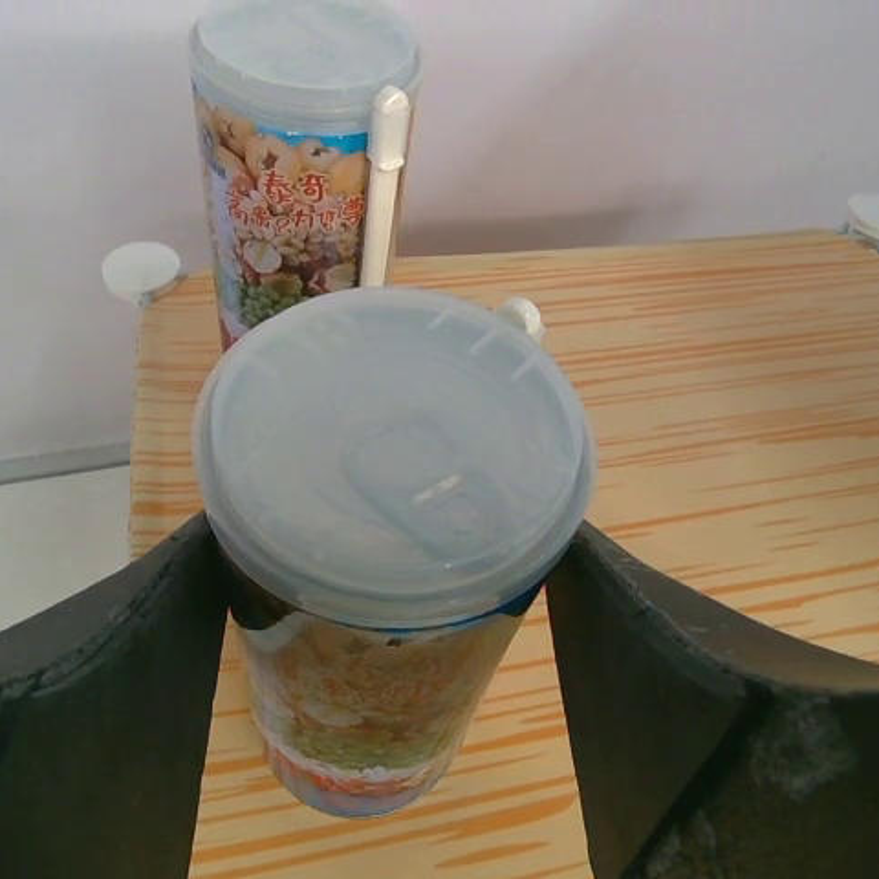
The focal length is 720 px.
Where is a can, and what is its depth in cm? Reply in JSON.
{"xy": [290, 74], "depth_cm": 18.4}
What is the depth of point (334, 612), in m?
0.10
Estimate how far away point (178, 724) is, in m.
0.11
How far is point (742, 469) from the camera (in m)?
0.30
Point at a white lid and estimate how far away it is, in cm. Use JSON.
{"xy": [396, 447], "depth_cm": 11.2}
